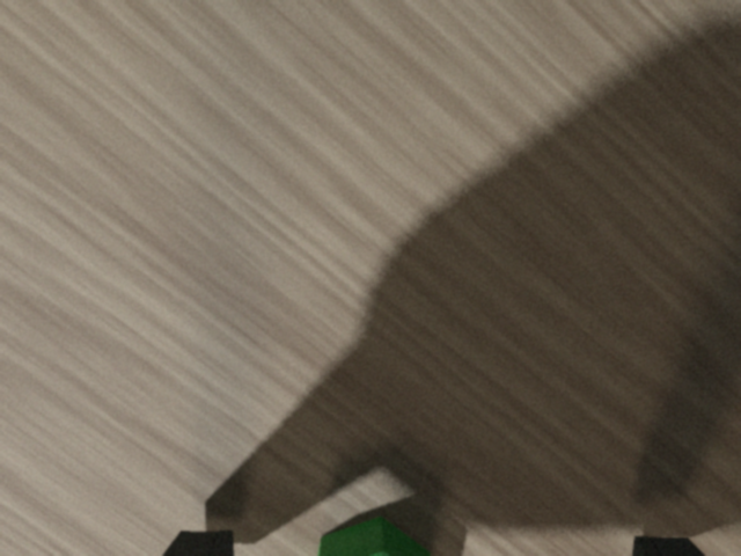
Please report the left/right offset of point <659, 326> from the gripper. -> 0.037 m to the right
Vertical offset of point <5, 24> w.r.t. gripper axis, gripper frame. -> 0.083 m up
What's the offset between my fingertips and point <420, 173>, per axis of my own frame? -> 0.003 m to the left, then 0.061 m up, then 0.007 m forward
How far above or below the gripper's pointing line is point <659, 326> in the wrist camera image? -> 0.037 m up
right of the claw: point <5, 24>? -> No
the depth at point <5, 24>? -> 0.101 m
